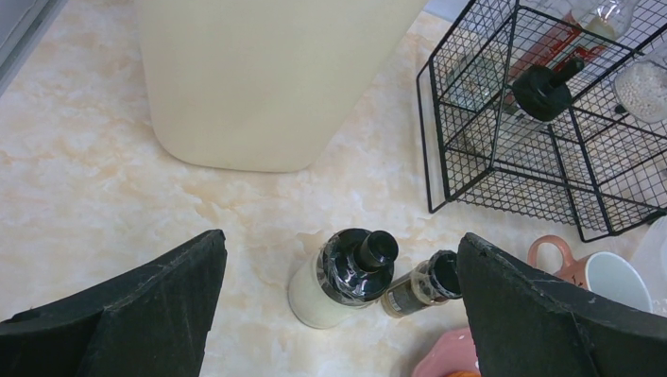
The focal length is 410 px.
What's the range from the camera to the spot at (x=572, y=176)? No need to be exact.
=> approx. 62 centimetres
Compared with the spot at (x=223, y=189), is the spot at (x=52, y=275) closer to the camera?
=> yes
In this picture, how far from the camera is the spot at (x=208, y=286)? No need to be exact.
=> approx. 13 centimetres
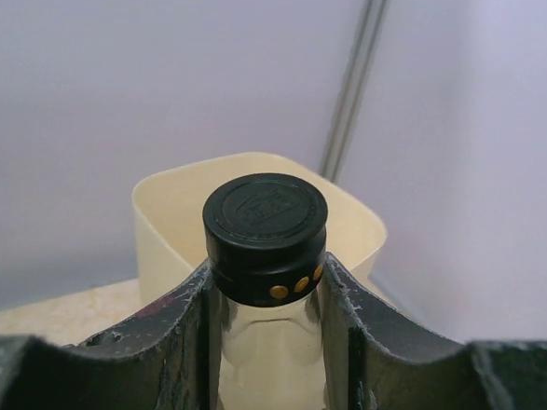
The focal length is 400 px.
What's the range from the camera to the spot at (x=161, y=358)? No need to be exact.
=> approx. 6 centimetres
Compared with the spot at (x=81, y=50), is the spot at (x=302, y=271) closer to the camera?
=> yes
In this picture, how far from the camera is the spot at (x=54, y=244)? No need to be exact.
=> approx. 60 centimetres
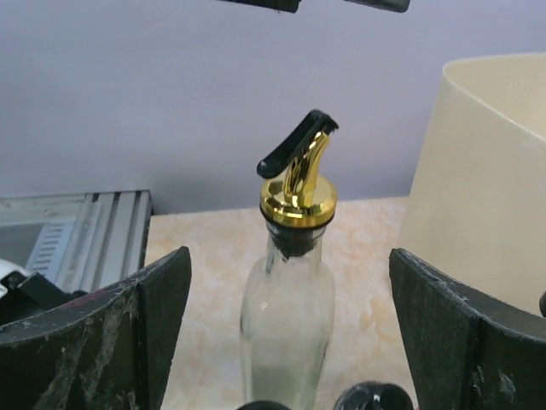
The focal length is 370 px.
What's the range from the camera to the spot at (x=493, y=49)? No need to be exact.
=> approx. 51 centimetres
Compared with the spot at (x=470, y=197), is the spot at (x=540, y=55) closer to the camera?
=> no
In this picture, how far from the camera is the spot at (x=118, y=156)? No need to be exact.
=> approx. 53 centimetres
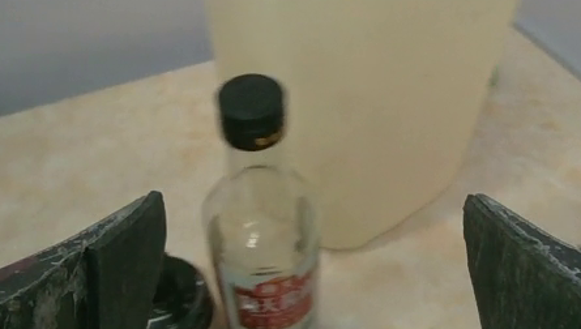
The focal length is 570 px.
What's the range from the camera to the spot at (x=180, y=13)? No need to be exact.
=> approx. 68 centimetres
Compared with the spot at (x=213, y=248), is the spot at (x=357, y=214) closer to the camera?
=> no
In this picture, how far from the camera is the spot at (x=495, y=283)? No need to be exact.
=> approx. 12 centimetres
